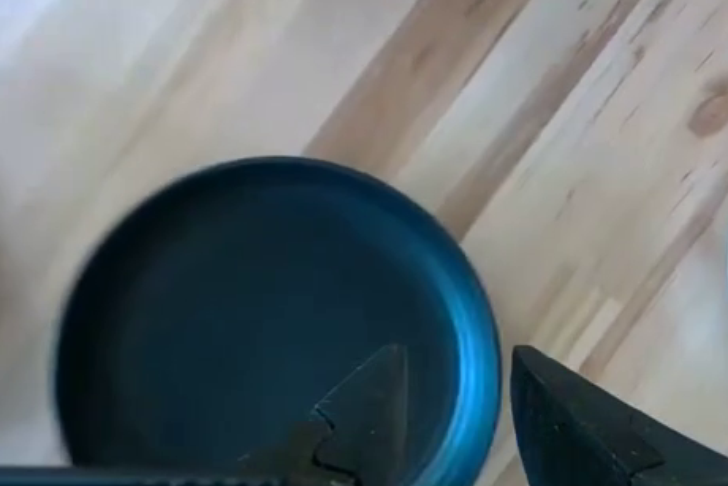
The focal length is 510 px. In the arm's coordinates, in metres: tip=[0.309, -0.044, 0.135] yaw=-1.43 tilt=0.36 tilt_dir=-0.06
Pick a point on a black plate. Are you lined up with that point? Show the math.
Black plate: pixel (279, 266)
Going straight down, the gripper lands at: (418, 320)
Gap right in the picture ≈ -0.067 m
Gap up in the picture ≈ 0.027 m
Picture right, in the arm's axes = (cos(yaw), sin(yaw)) = (cos(-1.43), sin(-1.43)) = (0.140, -0.990)
Picture up, in the arm's axes = (-sin(yaw), cos(yaw)) = (0.990, 0.140)
Move = gap right · picture right + gap up · picture up = -0.067 · (0.140, -0.990) + 0.027 · (0.990, 0.140) = (0.017, 0.070) m
New position = tip + move = (0.309, -0.044) + (0.017, 0.070) = (0.326, 0.026) m
Distance to move = √(0.017² + 0.070²) = 0.072 m
Lined up (within 0.02 m)? 0.072 ≥ 0.02, so no
